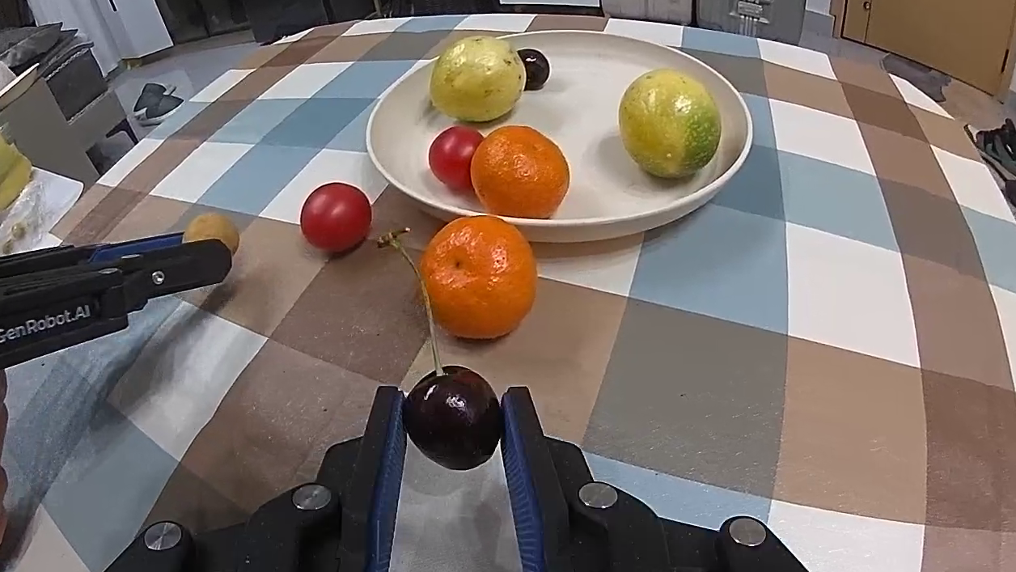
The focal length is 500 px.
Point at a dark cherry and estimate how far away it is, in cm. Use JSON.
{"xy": [454, 423], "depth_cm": 10.9}
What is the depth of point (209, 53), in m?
2.248
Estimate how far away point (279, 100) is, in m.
0.366
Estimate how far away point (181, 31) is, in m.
2.306
